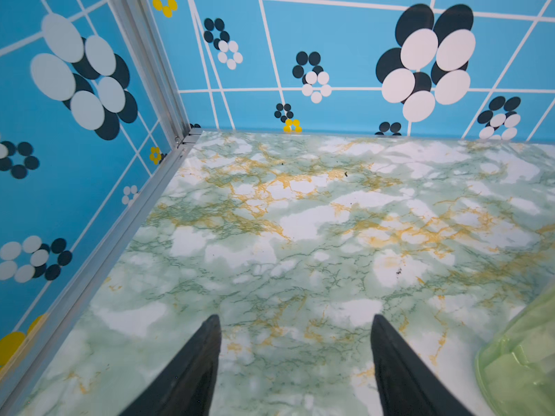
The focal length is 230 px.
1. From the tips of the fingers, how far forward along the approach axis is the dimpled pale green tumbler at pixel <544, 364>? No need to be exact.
Roughly 0.02 metres.
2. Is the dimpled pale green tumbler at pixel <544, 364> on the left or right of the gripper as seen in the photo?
Right.
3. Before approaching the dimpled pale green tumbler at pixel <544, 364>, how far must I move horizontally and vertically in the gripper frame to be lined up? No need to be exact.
Right by 0.16 metres / down by 0.07 metres.
